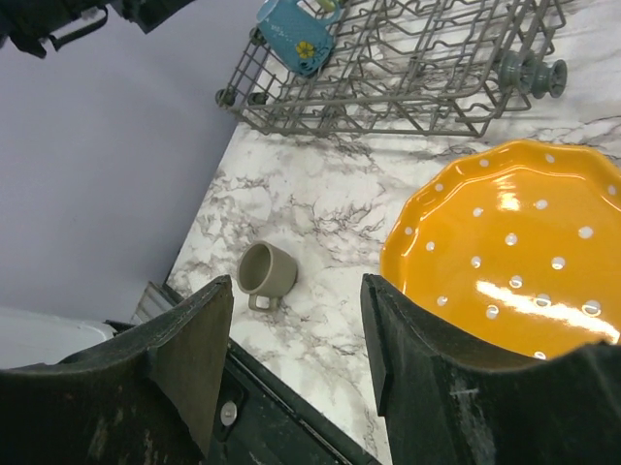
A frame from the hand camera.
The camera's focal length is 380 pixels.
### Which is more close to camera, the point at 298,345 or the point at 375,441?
That would be the point at 375,441.

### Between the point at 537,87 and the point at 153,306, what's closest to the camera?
It looks like the point at 537,87 is nearer.

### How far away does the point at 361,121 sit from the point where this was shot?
50.5 cm.

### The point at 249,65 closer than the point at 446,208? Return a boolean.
false

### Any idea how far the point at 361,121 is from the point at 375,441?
That's roughly 37.6 cm.

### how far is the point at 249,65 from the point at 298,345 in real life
Roughly 49.0 cm in a straight line.

